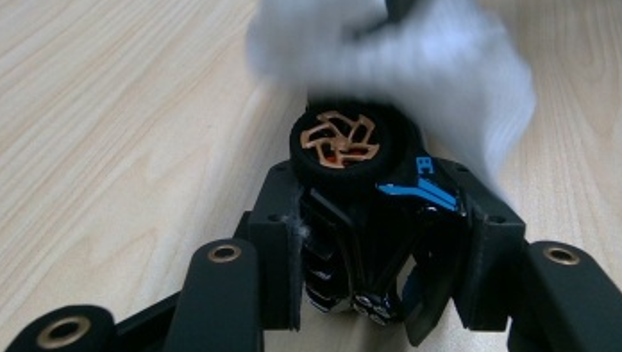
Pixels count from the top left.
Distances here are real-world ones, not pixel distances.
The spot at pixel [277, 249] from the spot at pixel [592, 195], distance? 0.140 meters
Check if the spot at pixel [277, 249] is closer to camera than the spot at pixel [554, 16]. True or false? true
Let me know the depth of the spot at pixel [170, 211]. 0.151 meters
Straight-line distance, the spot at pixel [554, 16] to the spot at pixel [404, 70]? 0.197 meters
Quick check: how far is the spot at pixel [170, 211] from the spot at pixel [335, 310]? 0.075 meters
